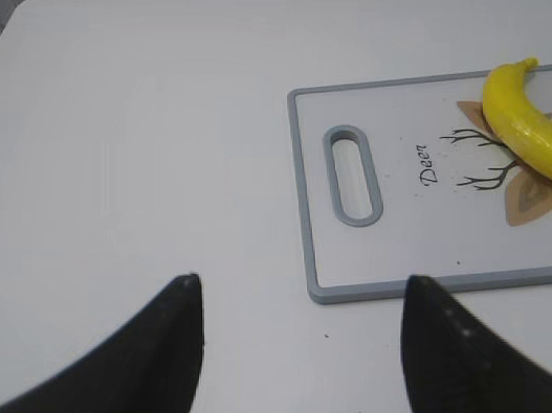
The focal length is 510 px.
farther target (pixel [163, 30], pixel [464, 196])	pixel [163, 30]
viewer distance to pixel [30, 363] (meters)	0.36
range delta pixel [271, 276] minus pixel [111, 383] (meters)	0.31
pixel [259, 290] camera distance (meters)	0.38
real distance pixel [30, 363] to pixel [111, 383] (meters)	0.33
pixel [444, 207] depth value (meters)	0.41
